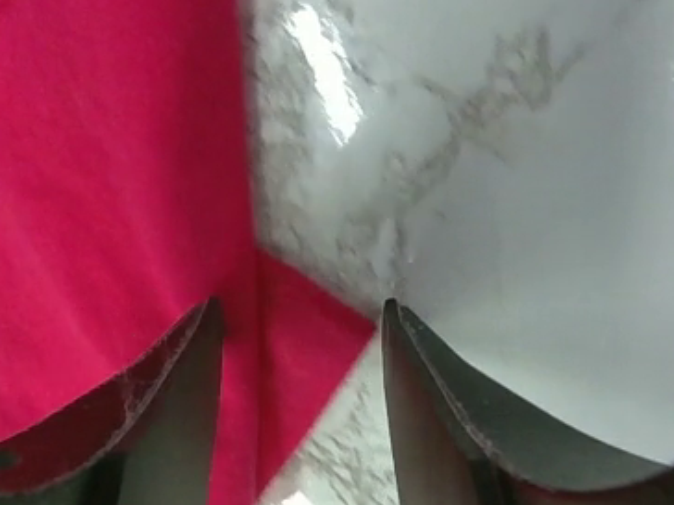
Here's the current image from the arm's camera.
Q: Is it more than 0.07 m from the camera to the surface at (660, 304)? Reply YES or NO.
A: YES
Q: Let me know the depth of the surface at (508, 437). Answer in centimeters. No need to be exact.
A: about 8 cm
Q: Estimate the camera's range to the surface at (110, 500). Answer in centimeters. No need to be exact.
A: about 7 cm
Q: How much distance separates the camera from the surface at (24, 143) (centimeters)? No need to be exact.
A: about 16 cm
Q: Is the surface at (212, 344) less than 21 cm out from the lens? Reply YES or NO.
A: YES
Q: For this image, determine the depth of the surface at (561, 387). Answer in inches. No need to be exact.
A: about 6 in
